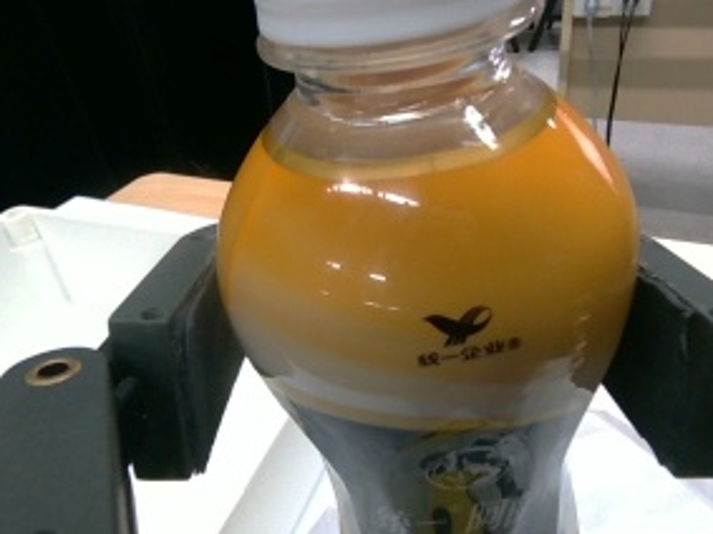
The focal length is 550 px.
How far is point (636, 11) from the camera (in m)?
1.27
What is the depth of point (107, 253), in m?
0.38
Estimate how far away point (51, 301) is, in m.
0.42
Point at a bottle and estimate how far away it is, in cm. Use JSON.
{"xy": [429, 248], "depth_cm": 6.3}
